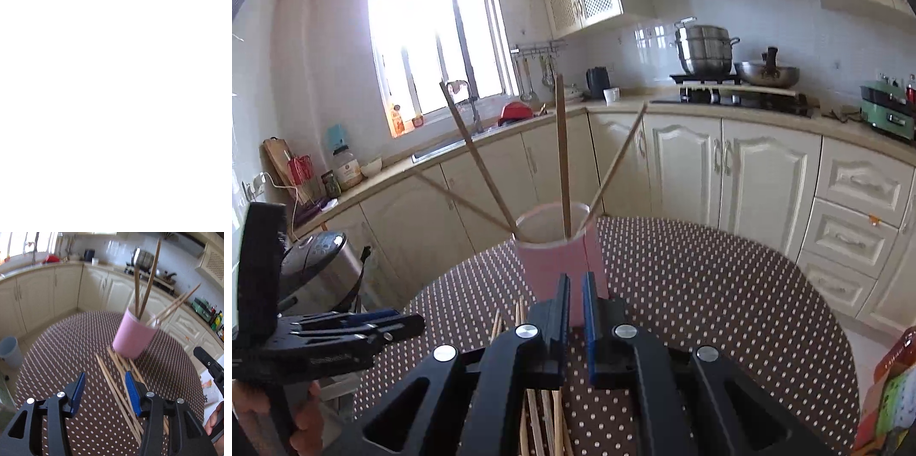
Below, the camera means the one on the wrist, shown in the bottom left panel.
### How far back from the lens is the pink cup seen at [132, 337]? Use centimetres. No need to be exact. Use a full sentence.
The z-distance from the camera to the pink cup seen at [132, 337] is 23 cm.

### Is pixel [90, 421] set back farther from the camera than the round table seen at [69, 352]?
No

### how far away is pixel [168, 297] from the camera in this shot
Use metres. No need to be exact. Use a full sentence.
The distance between the lens and pixel [168, 297] is 0.86 m.

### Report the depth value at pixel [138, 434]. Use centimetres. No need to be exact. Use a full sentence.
Pixel [138, 434] lies at roughly 14 cm from the camera.

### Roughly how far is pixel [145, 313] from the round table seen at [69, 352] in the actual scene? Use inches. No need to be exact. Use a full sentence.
Between pixel [145, 313] and the round table seen at [69, 352], the distance is 8 in.

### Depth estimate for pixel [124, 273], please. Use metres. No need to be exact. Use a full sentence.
The estimated depth of pixel [124, 273] from the camera is 0.96 m.

